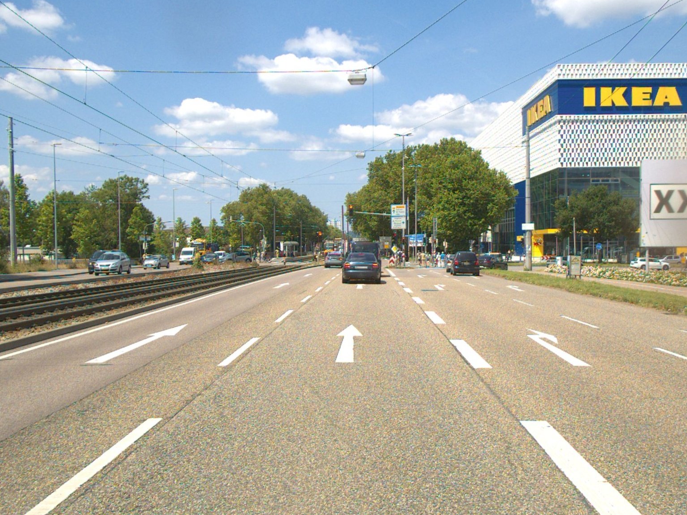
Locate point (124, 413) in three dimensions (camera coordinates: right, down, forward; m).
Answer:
(-2.04, 1.39, 6.88)

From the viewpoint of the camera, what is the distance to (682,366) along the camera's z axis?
9.58 meters

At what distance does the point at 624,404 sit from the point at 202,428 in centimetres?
416

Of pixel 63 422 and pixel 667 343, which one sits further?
pixel 667 343

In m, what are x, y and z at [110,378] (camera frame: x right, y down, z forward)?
(-2.79, 1.39, 8.84)

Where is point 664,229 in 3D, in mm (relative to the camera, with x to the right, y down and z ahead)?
(16362, -1356, 36154)

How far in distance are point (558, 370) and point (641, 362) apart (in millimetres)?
1496

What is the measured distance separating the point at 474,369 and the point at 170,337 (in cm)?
606

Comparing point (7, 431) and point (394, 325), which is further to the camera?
point (394, 325)

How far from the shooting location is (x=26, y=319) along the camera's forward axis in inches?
701

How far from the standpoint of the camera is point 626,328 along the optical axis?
48.2 feet

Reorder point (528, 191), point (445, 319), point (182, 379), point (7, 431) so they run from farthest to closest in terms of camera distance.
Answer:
point (528, 191), point (445, 319), point (182, 379), point (7, 431)

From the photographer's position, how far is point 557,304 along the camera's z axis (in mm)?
21223

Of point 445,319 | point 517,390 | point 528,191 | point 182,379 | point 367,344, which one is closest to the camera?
point 517,390

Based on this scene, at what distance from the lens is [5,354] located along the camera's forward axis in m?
10.9

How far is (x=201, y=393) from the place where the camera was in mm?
7805

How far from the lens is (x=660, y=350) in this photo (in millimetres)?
11145

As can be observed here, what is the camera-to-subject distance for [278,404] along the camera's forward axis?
7194 millimetres

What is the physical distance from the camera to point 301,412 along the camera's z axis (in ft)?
22.7

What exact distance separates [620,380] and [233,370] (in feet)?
15.7

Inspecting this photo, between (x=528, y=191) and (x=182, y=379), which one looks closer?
(x=182, y=379)

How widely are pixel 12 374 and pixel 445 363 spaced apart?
217 inches

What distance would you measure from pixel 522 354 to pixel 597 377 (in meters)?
2.04
